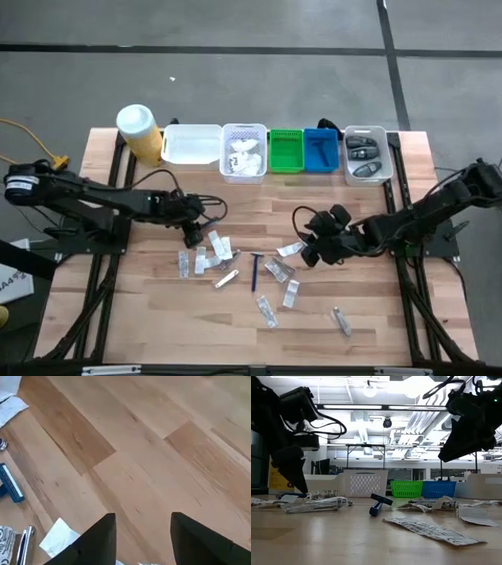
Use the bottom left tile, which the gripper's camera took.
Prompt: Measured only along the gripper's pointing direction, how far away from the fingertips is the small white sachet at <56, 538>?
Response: About 7.3 centimetres.

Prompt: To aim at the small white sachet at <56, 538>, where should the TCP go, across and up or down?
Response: 6.5 centimetres to the left, 5.8 centimetres down.

